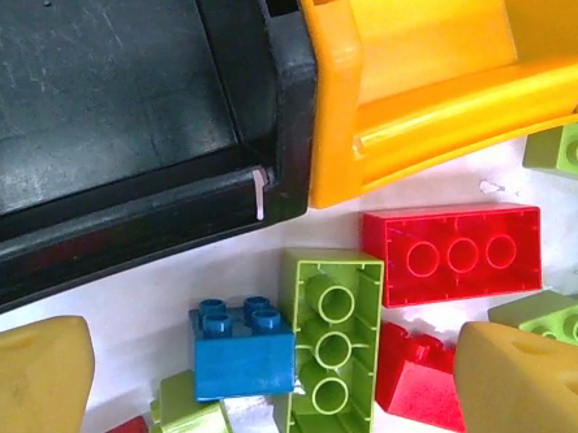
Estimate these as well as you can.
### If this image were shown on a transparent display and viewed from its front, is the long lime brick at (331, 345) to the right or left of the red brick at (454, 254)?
left

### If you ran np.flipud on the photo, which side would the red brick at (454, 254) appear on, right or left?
right

